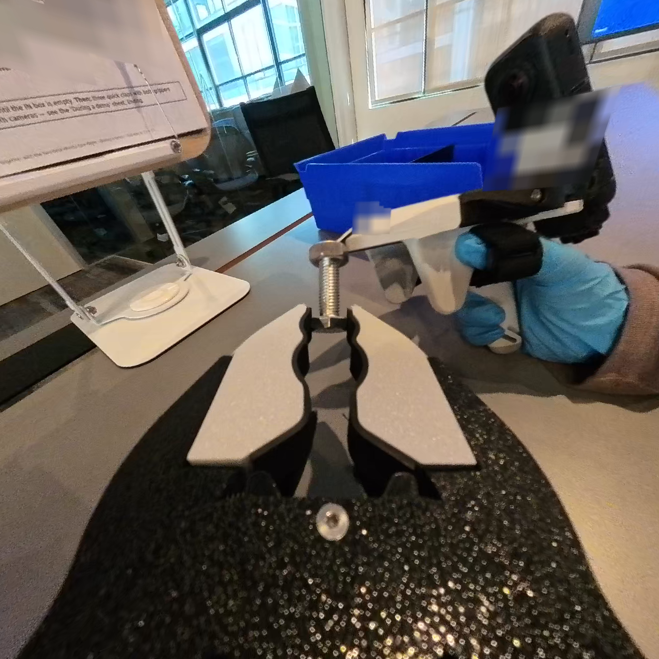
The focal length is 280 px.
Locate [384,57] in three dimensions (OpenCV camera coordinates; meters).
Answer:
(0.672, -3.303, 3.353)

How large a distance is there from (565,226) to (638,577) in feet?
0.591

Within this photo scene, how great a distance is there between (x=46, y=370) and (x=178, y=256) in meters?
0.203

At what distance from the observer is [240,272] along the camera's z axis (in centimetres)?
40.1

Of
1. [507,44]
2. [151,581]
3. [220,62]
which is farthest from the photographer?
[220,62]

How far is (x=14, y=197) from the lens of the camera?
229mm

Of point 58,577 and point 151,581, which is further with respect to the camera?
point 58,577

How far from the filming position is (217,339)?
0.285 meters

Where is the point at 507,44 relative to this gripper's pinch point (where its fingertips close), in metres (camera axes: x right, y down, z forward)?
(1.757, -2.801, 2.581)

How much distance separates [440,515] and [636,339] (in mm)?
179

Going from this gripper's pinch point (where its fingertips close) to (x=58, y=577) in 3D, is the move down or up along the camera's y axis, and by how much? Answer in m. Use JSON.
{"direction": "down", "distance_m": 0.140}

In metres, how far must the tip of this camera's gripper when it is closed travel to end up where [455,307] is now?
0.070

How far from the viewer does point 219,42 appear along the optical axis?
4.296 m

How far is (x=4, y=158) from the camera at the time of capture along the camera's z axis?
22.6 cm

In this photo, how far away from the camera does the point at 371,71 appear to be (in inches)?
137.79

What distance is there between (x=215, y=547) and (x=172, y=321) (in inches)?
12.70

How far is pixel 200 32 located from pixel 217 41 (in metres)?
0.352

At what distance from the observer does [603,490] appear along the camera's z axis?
0.134 m

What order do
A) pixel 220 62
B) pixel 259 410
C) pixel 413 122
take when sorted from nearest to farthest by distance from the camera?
pixel 259 410 → pixel 413 122 → pixel 220 62

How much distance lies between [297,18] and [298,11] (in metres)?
0.474

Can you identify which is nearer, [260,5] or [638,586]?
[638,586]

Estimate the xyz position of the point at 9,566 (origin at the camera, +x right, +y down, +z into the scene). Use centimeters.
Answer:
(-17.9, 13.2, 15.4)

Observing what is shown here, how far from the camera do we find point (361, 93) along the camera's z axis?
11.926ft

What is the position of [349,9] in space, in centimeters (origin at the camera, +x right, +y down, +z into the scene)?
(22.8, -370.1, 320.1)

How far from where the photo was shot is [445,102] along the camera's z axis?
3222 mm

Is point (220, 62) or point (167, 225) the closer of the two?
point (167, 225)

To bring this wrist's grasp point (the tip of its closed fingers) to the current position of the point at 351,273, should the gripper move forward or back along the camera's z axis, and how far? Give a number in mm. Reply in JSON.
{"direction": "forward", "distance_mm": 198}
